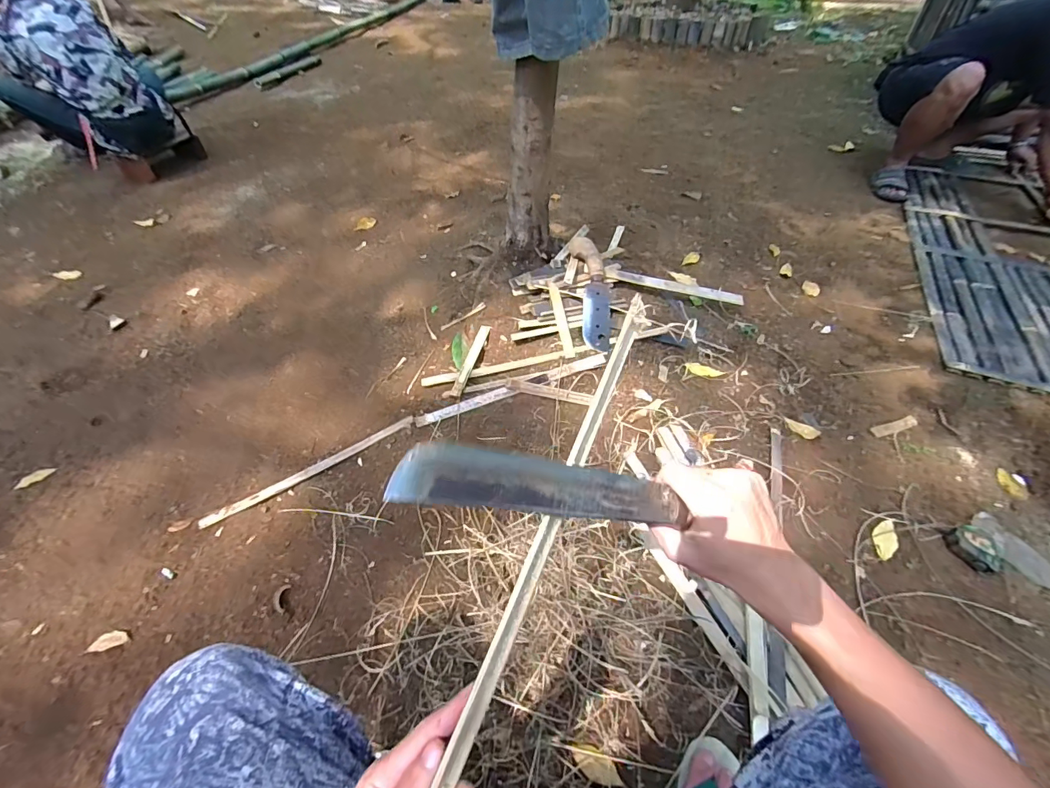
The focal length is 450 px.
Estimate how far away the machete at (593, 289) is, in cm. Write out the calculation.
Edge pixels: (583, 236), (603, 352)
Physical span ≈ 32.3 cm
Span in the image = sqrt((603 - 583)^2 + (352 - 236)^2) = 118 px
Distance from the camera = focal length * physical span / span in the image = 450 * 32.3 / 118 = 123.2 cm
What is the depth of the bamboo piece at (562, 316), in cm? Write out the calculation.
Edge pixels: (551, 282), (569, 357)
Physical span ≈ 20.3 cm
Span in the image = sqrt((569 - 551)^2 + (357 - 282)^2) = 77 px
Distance from the camera = focal length * physical span / span in the image = 450 * 20.3 / 77 = 118.6 cm
